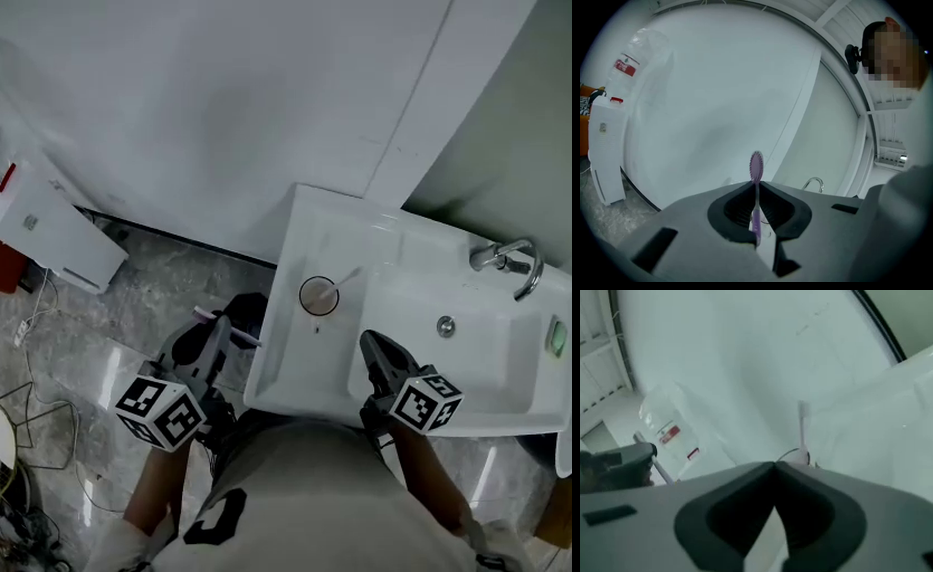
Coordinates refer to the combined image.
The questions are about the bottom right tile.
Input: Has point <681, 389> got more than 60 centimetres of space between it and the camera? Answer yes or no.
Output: Yes.
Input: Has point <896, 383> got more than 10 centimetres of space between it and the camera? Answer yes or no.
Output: Yes.
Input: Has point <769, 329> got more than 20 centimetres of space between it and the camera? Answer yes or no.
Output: Yes.
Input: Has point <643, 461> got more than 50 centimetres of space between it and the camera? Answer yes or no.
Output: No.
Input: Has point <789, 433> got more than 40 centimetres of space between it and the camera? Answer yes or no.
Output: Yes.
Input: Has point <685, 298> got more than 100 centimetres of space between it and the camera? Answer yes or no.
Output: No.
